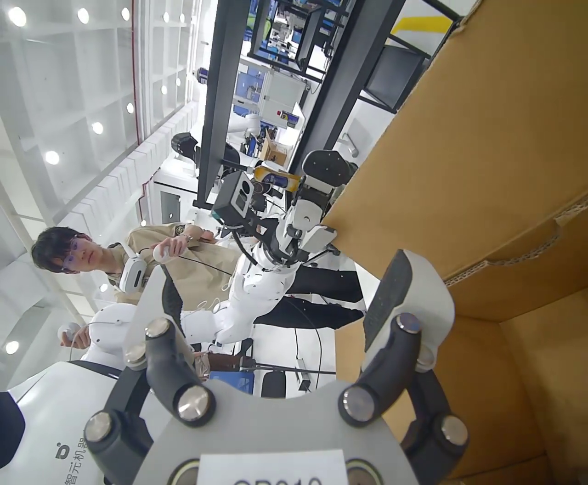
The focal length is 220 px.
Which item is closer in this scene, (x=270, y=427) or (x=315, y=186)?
(x=270, y=427)

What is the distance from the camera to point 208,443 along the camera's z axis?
56 millimetres

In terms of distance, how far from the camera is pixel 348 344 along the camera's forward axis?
0.301 m

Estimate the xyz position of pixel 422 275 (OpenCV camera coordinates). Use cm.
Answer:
(5.0, 1.1, 8.1)

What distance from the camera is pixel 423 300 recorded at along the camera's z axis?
0.076 m

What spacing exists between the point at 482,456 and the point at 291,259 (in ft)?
0.913

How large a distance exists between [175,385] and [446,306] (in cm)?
8.9

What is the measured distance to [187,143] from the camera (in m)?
1.514

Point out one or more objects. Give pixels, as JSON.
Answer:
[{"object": "cardboard wall", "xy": [460, 161]}]

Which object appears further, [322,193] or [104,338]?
[104,338]

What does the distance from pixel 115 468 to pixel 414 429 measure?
0.091 meters

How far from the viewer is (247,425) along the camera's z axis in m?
0.058

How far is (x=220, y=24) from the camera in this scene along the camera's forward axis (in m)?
0.427

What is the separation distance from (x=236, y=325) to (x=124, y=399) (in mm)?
482

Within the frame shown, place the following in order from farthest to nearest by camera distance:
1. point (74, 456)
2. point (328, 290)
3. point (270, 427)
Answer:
1. point (328, 290)
2. point (74, 456)
3. point (270, 427)

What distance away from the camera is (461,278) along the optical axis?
202 mm

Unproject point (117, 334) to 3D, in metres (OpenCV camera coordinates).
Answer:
(-0.340, 0.179, 0.447)

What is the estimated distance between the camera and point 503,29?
0.091 meters
